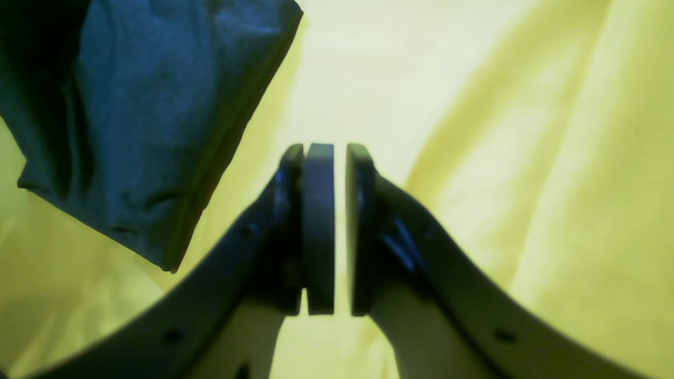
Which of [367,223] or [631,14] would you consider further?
[631,14]

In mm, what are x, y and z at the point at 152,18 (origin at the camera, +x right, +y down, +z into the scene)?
(-136, -126, 297)

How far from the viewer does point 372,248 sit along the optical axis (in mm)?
90

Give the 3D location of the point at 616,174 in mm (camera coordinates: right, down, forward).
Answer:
(152, -8, 221)

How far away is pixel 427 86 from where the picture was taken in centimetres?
26.4

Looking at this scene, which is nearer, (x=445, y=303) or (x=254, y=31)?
(x=445, y=303)

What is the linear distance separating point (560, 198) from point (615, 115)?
5.7 centimetres

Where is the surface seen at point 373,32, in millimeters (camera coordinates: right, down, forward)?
(26, -110, 286)

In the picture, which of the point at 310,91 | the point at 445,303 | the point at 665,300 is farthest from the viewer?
the point at 310,91

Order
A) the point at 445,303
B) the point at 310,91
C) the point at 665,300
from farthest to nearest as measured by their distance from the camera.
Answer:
the point at 310,91 > the point at 665,300 > the point at 445,303

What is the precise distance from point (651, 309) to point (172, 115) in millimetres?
295

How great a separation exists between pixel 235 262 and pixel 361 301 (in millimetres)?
36

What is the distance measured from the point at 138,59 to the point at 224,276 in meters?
0.273

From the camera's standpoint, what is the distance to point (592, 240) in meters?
0.216

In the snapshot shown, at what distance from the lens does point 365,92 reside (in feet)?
0.902

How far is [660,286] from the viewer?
0.664 ft

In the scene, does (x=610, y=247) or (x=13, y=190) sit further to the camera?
(x=13, y=190)

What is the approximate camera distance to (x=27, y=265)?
31.7cm

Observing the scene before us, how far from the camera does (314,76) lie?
29.0 centimetres

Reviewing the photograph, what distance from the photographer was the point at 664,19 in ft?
0.776

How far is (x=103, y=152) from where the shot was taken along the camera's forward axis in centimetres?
29.5

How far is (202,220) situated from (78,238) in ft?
0.358

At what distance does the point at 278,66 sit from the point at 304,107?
0.136 feet
